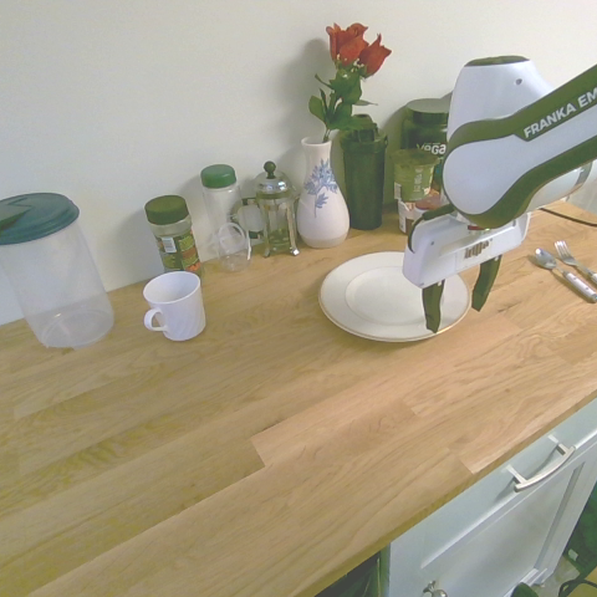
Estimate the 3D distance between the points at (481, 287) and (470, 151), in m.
0.316
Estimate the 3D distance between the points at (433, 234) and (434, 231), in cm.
0.3
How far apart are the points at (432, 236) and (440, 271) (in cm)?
6.0
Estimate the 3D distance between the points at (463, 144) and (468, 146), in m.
0.006
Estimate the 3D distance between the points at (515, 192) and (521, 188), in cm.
0.6
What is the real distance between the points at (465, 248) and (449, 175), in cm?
18.0
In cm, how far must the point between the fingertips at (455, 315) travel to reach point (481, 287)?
5.5
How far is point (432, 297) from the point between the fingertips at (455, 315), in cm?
8.1
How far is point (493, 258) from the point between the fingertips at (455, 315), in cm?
10.2
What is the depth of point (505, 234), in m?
0.660
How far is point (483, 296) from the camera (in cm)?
72.2
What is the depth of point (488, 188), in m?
0.431
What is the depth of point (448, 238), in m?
0.595
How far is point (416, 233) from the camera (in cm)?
57.9
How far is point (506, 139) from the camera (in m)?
0.410
